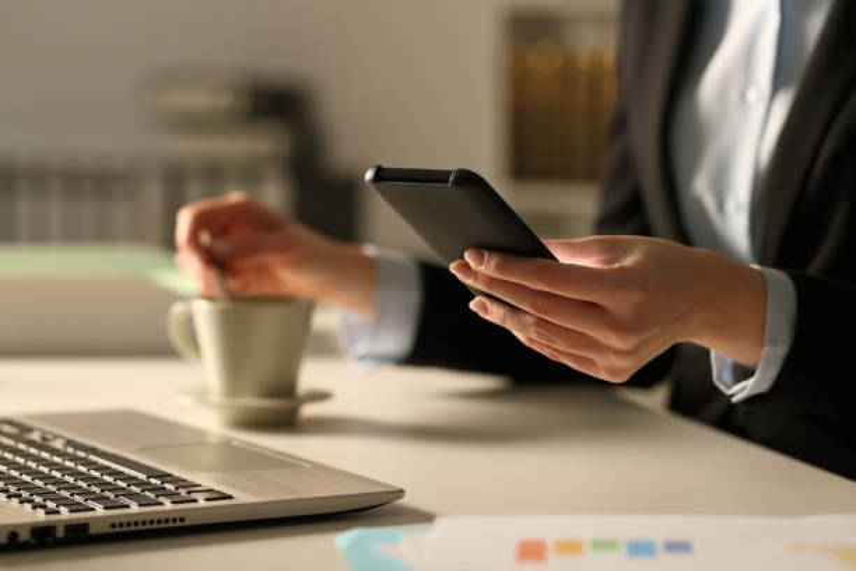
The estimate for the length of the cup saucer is 0.12 metres.
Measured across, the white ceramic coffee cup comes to 0.12 metres.
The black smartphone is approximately 0.06 metres in width.
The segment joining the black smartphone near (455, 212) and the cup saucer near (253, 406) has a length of 0.35 metres.
